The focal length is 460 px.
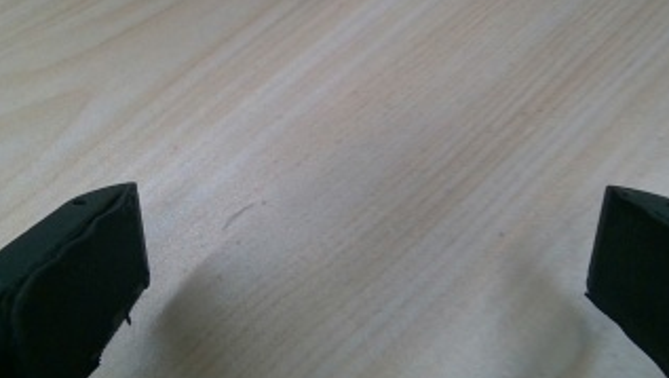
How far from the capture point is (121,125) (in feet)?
0.41

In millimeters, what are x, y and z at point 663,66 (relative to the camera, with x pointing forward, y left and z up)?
(130, -93, 35)

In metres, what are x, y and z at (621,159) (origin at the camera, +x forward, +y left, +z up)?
(0.117, -0.073, 0.008)

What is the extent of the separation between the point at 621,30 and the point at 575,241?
0.233ft

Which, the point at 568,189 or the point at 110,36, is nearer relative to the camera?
the point at 568,189

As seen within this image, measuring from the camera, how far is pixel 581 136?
0.12 metres

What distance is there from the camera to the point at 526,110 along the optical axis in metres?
0.12

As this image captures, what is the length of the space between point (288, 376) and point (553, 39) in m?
0.12

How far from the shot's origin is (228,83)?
0.424ft

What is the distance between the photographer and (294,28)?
137 millimetres

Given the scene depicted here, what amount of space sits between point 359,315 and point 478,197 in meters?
0.04

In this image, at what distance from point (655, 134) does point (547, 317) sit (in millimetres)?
60

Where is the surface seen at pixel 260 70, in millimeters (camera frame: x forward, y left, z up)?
(131, 21, 34)

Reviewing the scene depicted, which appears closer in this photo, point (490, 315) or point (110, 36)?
point (490, 315)

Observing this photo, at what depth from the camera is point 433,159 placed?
11.8cm

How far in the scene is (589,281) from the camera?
97 mm

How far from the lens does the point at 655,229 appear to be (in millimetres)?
73

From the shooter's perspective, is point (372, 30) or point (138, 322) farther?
point (372, 30)

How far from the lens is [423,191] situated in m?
0.11

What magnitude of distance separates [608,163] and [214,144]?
102 mm

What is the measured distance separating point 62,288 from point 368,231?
0.07 meters
